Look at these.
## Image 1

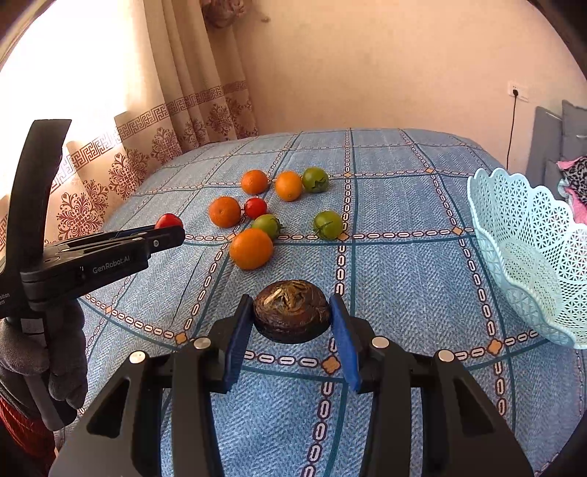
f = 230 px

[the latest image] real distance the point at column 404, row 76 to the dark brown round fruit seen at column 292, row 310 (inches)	46.7
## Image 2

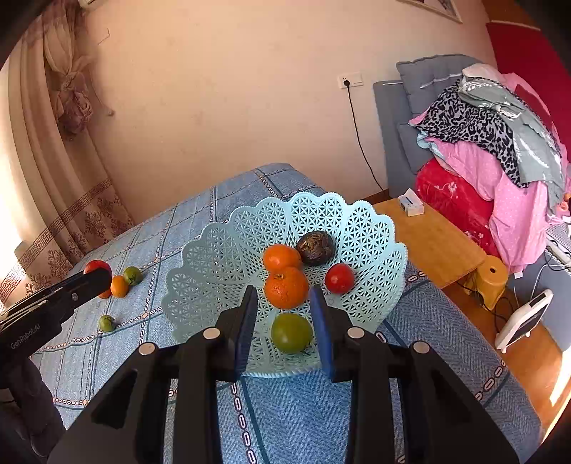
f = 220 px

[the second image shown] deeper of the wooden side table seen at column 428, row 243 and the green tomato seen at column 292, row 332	wooden side table
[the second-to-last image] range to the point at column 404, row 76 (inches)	29.9
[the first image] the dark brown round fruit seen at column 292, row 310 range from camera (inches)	4.1
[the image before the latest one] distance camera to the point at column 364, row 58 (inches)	29.8
